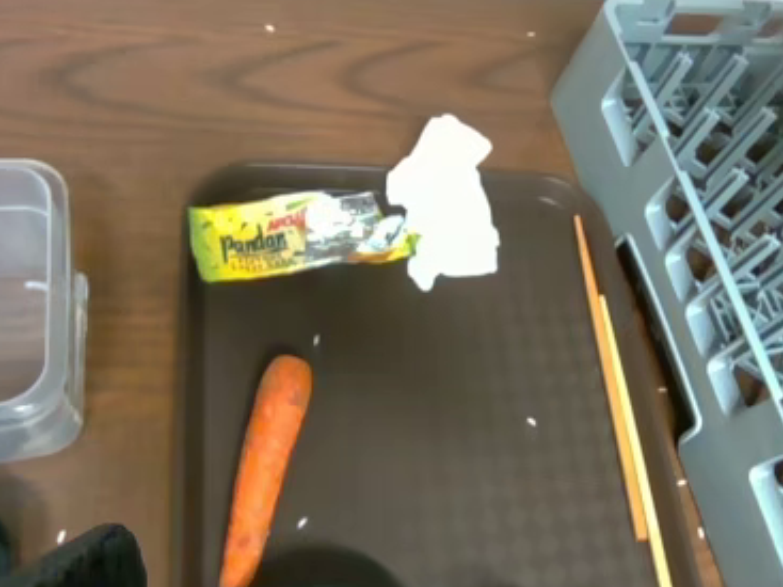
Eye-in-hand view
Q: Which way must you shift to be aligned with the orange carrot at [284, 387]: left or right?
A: Left.
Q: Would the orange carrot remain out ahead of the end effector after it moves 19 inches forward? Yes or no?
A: No.
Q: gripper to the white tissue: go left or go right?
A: Left.
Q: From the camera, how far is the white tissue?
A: 19.3 inches.
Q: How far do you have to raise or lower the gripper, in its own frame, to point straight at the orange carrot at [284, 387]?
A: Down 5.4 inches.
